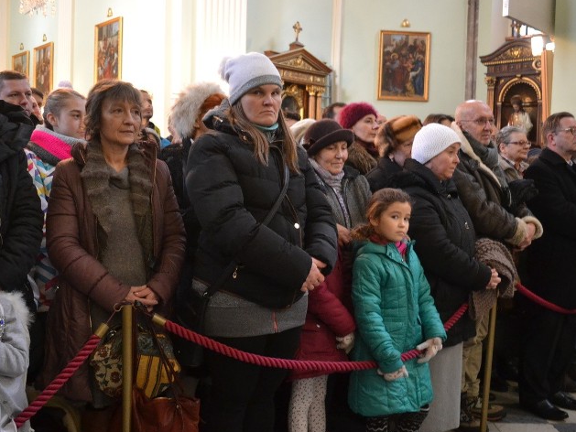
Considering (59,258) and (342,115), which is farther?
(342,115)

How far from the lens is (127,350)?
100 inches

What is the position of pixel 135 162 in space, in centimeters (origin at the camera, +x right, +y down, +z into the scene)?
(-64, -22, 291)

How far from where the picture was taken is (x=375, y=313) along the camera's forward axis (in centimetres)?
307

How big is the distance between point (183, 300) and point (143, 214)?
16.1 inches

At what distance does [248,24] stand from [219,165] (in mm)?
11294

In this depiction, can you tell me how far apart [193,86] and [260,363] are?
1.60 metres

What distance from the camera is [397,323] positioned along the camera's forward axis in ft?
10.3

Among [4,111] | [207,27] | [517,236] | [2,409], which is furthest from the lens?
[207,27]

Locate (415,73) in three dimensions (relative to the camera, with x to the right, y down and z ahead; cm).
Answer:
(272, -304, 1480)

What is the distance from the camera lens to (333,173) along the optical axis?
11.7 feet

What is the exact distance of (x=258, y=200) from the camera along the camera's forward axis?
2772mm

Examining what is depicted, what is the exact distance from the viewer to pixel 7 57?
54.0ft

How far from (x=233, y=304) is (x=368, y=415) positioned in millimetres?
873

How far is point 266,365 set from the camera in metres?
2.76

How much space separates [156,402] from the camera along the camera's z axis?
2.61 meters

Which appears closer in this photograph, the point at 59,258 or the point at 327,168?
the point at 59,258

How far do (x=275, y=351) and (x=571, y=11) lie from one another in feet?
22.3

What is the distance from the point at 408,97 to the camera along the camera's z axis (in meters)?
14.8

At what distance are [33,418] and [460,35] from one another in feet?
45.3

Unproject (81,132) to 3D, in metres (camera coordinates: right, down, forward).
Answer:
(-1.05, -0.43, 3.55)

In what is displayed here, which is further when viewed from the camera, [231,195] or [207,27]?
[207,27]

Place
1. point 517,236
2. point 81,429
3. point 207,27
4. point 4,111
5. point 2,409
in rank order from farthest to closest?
point 207,27 > point 517,236 > point 4,111 > point 81,429 > point 2,409
